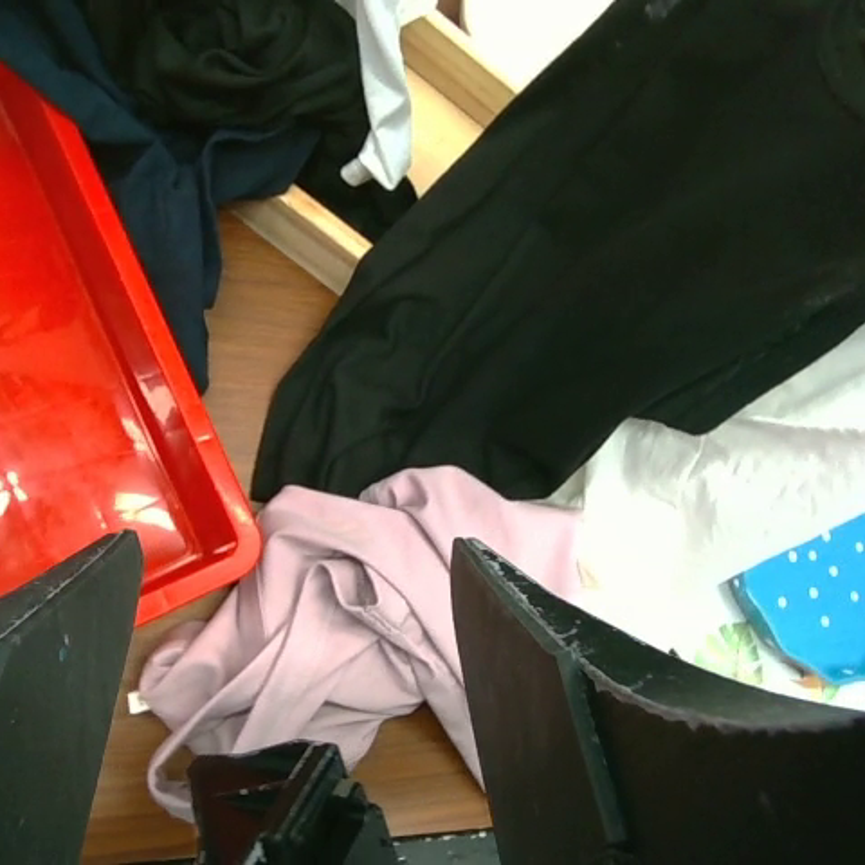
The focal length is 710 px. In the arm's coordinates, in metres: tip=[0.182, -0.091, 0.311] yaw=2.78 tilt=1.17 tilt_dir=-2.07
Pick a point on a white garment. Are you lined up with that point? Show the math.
White garment: pixel (382, 161)
Going straight down, the gripper lands at: (161, 621)
Offset right in the image ≈ 0.112 m
Offset up in the image ≈ 0.288 m
Image right, in the arm's axes = (cos(yaw), sin(yaw)) = (cos(2.78), sin(2.78)) = (-0.935, 0.354)
Image up, in the arm's axes = (-sin(yaw), cos(yaw)) = (-0.354, -0.935)
Move = offset right · image right + offset up · image up = 0.112 · (-0.935, 0.354) + 0.288 · (-0.354, -0.935) = (-0.207, -0.230) m
Target = tip + move = (0.182, -0.091) + (-0.207, -0.230) = (-0.025, -0.321) m
Length of the move = √((-0.207)² + (-0.230)²) = 0.309 m
Lined up (within 0.02 m)? 0.309 ≥ 0.02, so no
